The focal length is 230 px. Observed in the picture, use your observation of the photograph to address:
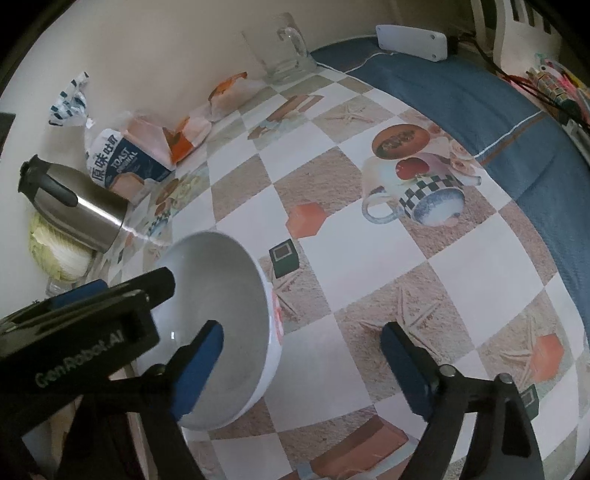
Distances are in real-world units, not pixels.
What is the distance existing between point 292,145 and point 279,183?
0.163 ft

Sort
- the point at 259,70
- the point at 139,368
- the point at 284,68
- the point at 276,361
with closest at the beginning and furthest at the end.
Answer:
the point at 276,361
the point at 139,368
the point at 284,68
the point at 259,70

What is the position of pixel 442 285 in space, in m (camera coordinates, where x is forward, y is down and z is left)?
(0.110, 0.025, -0.085)

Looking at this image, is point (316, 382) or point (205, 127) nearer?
point (316, 382)

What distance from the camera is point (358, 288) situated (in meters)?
0.132

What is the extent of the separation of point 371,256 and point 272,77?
0.343 m

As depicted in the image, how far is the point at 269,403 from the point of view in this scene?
0.121 metres

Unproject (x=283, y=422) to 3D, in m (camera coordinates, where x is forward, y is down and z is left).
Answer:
(0.111, 0.115, 0.008)

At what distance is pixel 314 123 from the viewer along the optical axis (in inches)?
8.61

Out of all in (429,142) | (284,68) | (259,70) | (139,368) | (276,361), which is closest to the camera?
(276,361)

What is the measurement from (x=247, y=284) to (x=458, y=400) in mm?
123

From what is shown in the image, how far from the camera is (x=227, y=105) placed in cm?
31.7

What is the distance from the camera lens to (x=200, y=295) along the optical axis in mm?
149

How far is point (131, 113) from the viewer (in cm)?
26.0

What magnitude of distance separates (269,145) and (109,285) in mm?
339

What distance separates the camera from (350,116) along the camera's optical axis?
7.92 inches

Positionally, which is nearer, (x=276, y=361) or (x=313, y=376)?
(x=276, y=361)

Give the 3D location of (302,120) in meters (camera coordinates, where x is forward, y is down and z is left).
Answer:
(0.230, -0.133, -0.007)

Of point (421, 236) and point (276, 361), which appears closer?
point (276, 361)

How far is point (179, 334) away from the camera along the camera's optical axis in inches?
5.54

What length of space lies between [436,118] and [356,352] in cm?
20.6

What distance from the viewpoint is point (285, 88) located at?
29.5cm

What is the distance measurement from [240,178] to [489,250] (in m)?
0.227
